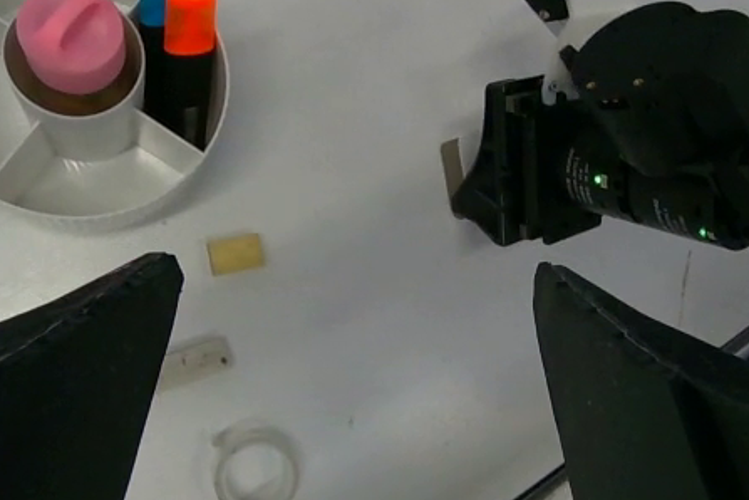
The marker at (190, 37), left or right of the fingertips, and how much in m?
Answer:
left: 0.094 metres
How much does the wrist need to advance for the fingertips to be even with the marker at (190, 37) in m?
Answer:
~0.199 metres
Say whether the arm needs to shift left or right to align with the orange cap.
Answer:
left
Work out how far left or right the tan eraser is from the claw. In m, please.
Answer:
left: 0.085 metres
At what distance from the camera does the orange cap appear in m?
Answer:
~0.330 metres
